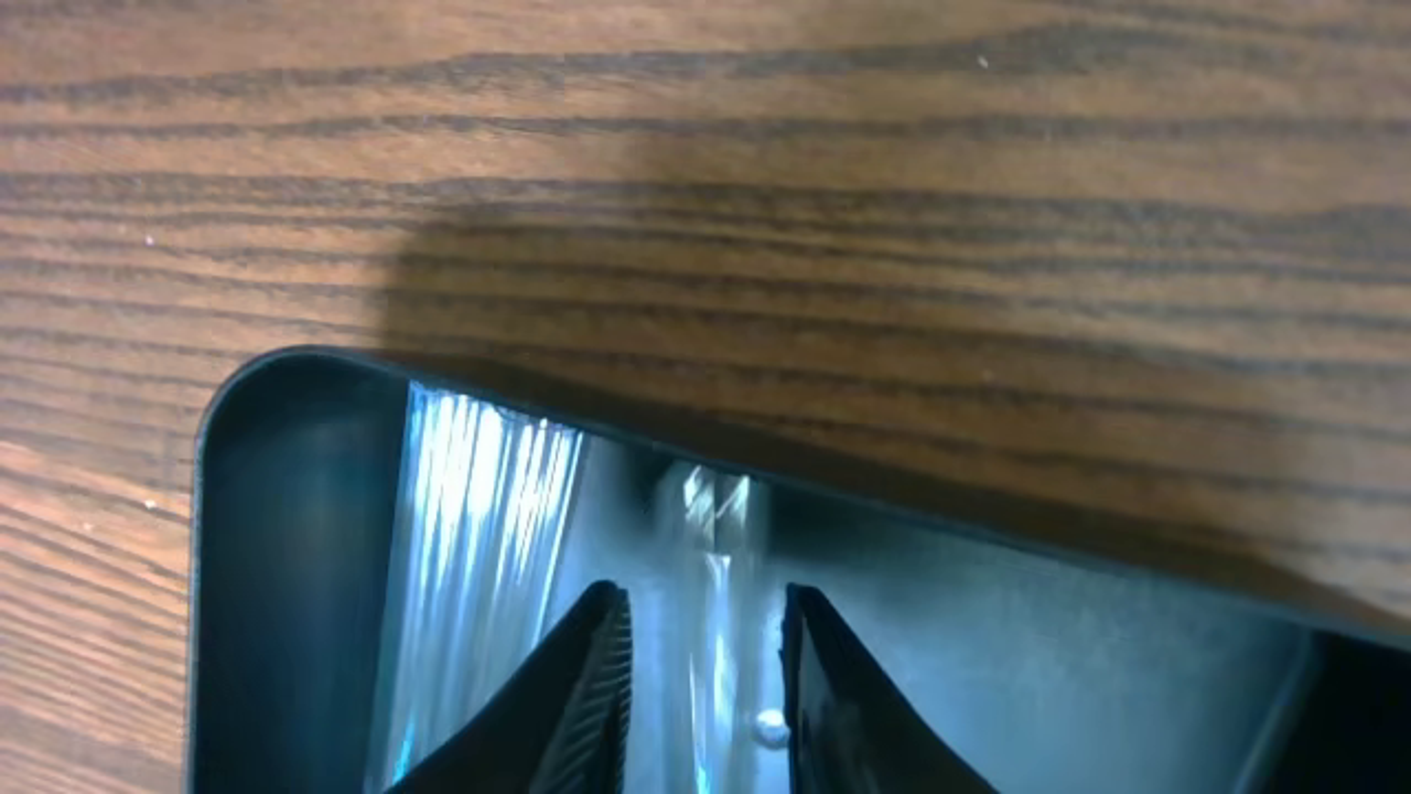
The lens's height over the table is 0.131 m.
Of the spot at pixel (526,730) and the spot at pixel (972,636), the spot at pixel (972,636) is lower.
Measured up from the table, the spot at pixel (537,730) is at 0.079 m.
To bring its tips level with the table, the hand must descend 0.040 m.
